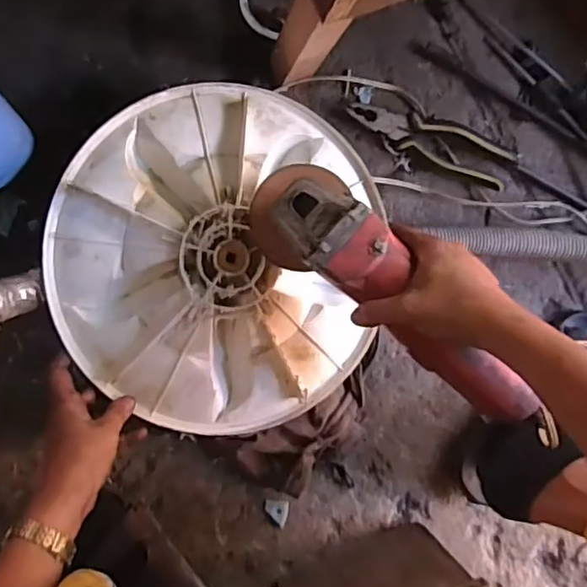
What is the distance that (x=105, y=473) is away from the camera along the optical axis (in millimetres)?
467

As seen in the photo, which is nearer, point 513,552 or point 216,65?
point 216,65

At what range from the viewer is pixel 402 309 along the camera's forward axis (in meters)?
0.45

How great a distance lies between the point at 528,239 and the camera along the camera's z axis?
2.110 ft

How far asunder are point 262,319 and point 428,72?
1.146 feet

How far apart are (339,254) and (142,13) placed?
14.22 inches

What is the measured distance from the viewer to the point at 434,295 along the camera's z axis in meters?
0.44

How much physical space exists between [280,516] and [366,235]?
13.71 inches

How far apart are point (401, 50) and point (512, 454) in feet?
1.46

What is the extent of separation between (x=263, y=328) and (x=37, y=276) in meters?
0.22

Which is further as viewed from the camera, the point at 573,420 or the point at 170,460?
the point at 170,460

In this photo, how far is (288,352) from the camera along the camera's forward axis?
0.57m

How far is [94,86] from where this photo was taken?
571 millimetres

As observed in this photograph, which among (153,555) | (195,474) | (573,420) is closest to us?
(573,420)

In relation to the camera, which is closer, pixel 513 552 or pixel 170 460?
pixel 170 460

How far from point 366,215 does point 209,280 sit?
0.16 meters

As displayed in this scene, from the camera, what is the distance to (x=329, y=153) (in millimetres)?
580

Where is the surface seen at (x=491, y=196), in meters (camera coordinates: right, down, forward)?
(0.219, -0.115, 0.669)

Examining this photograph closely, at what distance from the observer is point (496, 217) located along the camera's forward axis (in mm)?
676

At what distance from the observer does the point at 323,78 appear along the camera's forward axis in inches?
24.46

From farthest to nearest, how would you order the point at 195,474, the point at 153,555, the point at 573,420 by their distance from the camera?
the point at 195,474, the point at 153,555, the point at 573,420

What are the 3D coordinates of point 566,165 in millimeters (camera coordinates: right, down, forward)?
(312, -154, 695)

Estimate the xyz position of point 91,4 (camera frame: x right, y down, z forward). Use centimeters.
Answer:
(-22.2, -31.7, 57.7)
